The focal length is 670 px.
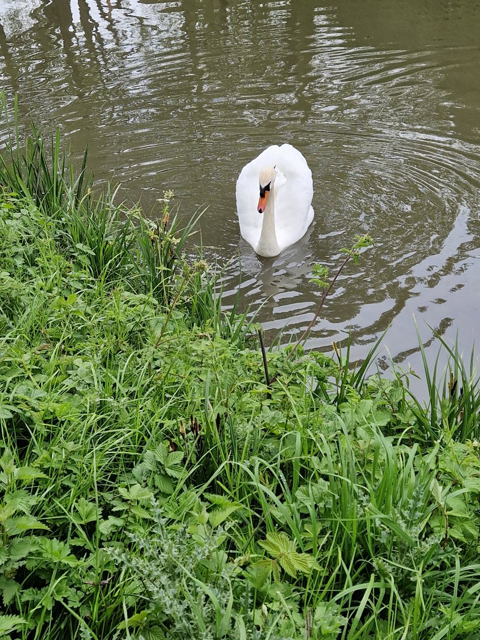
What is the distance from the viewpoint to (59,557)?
2.10m

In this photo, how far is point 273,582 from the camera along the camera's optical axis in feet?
6.99

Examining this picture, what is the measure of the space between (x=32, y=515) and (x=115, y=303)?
152 centimetres

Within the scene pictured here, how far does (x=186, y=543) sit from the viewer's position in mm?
2052

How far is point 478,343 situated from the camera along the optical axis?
4458mm

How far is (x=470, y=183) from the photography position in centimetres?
647

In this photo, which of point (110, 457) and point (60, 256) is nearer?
point (110, 457)

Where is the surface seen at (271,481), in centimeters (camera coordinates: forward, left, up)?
(272, -13, -65)

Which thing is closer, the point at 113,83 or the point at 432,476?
the point at 432,476

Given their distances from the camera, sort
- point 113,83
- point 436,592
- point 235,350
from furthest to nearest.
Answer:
point 113,83 > point 235,350 > point 436,592

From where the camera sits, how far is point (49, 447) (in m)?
2.56

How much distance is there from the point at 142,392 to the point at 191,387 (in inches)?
8.7

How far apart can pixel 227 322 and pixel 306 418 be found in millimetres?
1183

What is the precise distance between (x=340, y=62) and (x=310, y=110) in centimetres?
163

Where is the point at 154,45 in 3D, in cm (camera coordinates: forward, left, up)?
(1026, 130, 419)

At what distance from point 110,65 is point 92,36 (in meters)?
1.54

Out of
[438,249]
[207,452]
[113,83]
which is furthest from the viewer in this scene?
[113,83]

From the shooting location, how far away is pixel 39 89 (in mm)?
8937

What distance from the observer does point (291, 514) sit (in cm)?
237

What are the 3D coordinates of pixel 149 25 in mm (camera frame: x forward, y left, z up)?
(11098, 1495, 4876)

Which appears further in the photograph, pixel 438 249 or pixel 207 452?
pixel 438 249

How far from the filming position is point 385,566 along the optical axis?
6.95ft

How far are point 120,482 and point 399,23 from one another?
1025 centimetres
